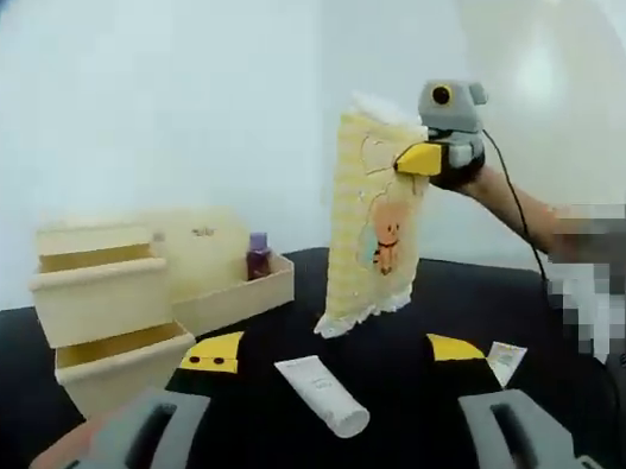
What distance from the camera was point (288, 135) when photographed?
664 mm

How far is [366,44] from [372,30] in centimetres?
6.2

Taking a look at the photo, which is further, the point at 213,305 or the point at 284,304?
the point at 284,304

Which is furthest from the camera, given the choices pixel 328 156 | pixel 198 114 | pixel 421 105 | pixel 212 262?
pixel 328 156

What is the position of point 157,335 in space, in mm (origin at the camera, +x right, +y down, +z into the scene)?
(-131, 85, 169)

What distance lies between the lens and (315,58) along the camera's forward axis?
27.72 inches

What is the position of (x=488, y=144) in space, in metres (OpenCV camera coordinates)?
(0.427, -0.219, 0.476)

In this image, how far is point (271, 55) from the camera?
0.57 m

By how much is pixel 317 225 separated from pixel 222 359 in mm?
739

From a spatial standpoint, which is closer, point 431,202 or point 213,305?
point 213,305

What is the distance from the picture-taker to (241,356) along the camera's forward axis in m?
0.10

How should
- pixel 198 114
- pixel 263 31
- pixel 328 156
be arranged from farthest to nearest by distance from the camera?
1. pixel 328 156
2. pixel 263 31
3. pixel 198 114

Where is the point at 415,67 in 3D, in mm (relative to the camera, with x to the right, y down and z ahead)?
(284, -476, 557)

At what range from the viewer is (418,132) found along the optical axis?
194 mm

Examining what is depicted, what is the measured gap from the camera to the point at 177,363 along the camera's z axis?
0.16 m

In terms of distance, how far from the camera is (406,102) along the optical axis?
598 millimetres

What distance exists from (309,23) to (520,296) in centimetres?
99.8

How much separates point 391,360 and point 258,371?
13.4 centimetres

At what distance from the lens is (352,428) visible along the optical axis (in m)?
0.13

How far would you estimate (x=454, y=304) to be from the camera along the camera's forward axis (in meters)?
0.34

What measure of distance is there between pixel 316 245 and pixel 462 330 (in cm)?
59.6

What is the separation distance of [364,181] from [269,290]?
23.5 cm

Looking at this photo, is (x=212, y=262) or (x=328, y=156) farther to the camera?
(x=328, y=156)
